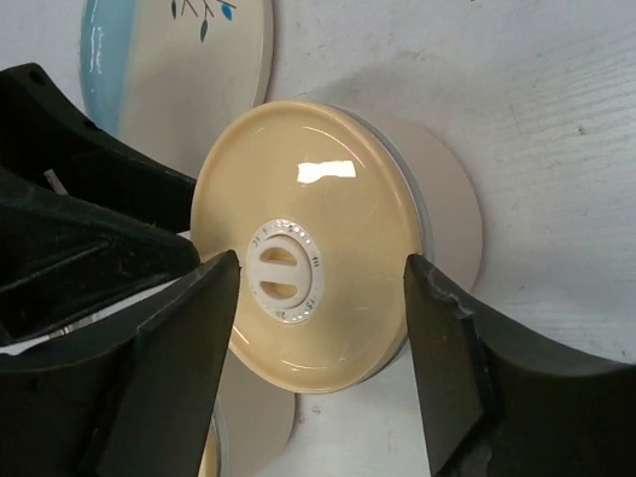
Query: Test item: indicate whether the blue-and-white plate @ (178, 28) is located left or right of the gripper.
A) right B) left
Result: B) left
Query: Is the lid @ (301, 192) less than 3 in from the gripper's fingertips?
A) No B) Yes
Result: B) Yes
Query: how far in front of the tool tip is the blue-and-white plate, along the approach
A) 2 in B) 5 in C) 8 in D) 3 in
Result: C) 8 in
